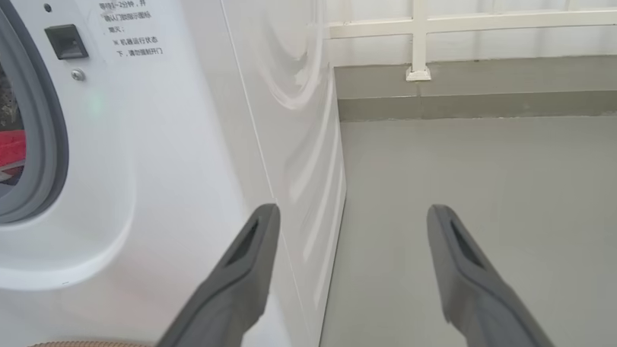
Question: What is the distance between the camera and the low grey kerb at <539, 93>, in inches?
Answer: 34.0 inches.

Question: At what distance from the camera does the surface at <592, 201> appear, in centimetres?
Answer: 63.7 centimetres.

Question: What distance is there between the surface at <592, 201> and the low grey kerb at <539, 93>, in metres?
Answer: 0.339 metres.

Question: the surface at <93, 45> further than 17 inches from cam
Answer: No.

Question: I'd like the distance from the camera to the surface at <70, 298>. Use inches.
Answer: 15.7 inches.

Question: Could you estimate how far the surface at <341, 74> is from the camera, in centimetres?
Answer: 106.7 centimetres.

